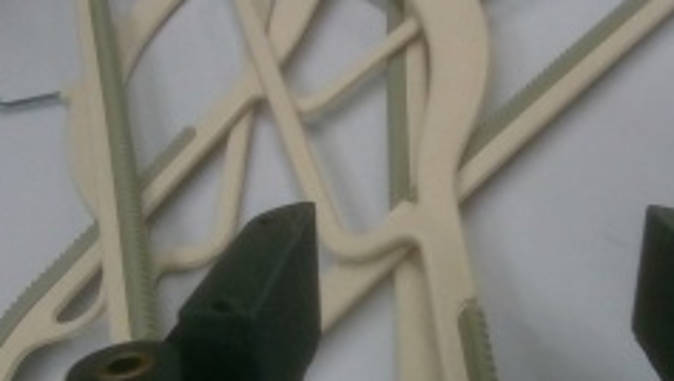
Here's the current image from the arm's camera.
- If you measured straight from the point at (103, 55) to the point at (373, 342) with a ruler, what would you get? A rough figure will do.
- 15 cm
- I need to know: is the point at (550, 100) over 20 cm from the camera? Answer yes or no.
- no
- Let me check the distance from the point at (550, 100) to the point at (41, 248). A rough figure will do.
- 16 cm
